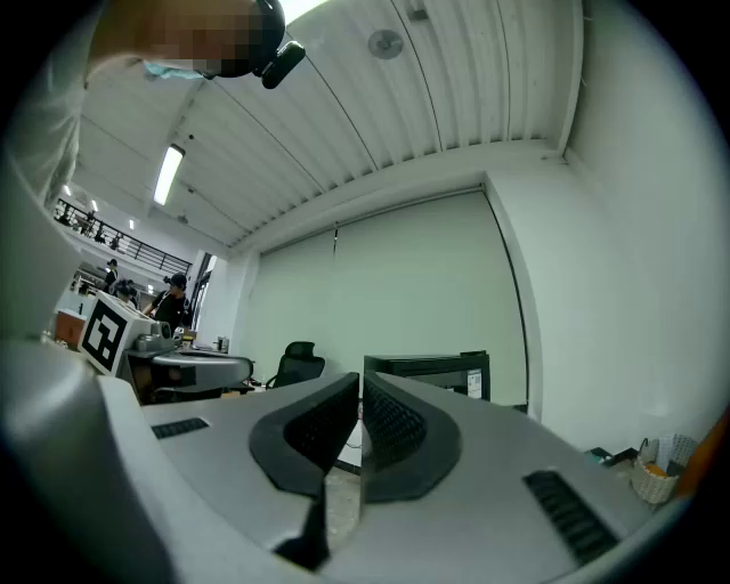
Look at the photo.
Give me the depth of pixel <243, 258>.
2.85 meters.
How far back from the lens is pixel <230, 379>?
0.13 meters.
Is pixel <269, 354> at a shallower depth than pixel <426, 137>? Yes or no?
No.
